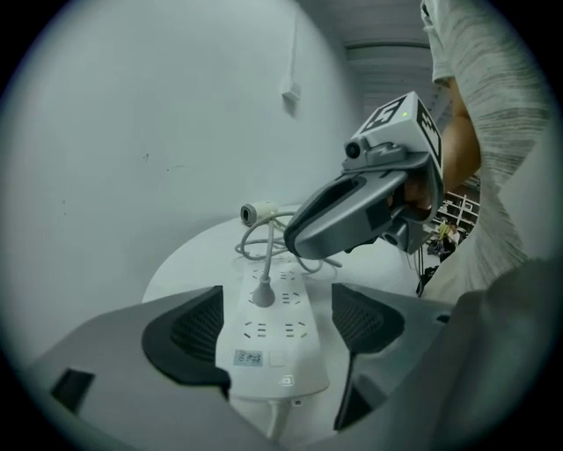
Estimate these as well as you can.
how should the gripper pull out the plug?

grip the plug body, not the cord, and pull straight out

Need to know if the spot at pixel [260, 108] is further from the camera than the spot at pixel [206, 142]. Return a boolean.

true

what is the distance from camera to the spot at pixel [314, 304] minus the distance to the spot at pixel [369, 214]
[centimeters] Round it.

8 centimeters

Would you say the spot at pixel [252, 158] sits under 30 centimeters away from the camera? Return a boolean.

false

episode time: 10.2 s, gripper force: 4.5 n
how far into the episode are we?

10.2 s

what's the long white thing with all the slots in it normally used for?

powering several devices from one outlet

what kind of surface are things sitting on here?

they're on a white table with a curved edge, next to a pale wall.

Checking: how far is the plain white wall at [177, 132] from my camera right now? [centimeters] Round it.

26 centimeters

